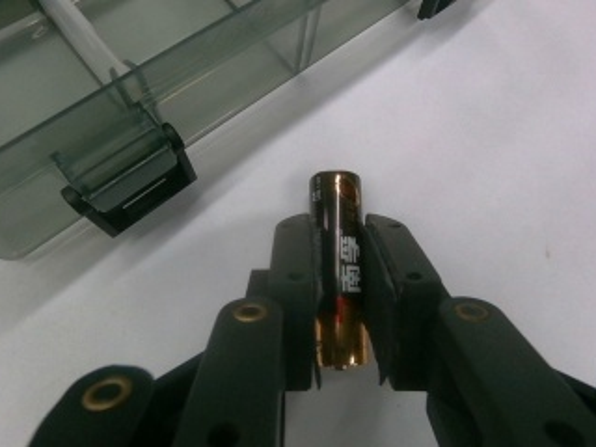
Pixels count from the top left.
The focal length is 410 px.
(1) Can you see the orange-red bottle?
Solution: no
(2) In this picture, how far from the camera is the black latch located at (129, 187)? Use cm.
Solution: Around 8.9 cm.
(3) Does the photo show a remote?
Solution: no
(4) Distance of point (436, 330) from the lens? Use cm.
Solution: About 7.0 cm from the camera.
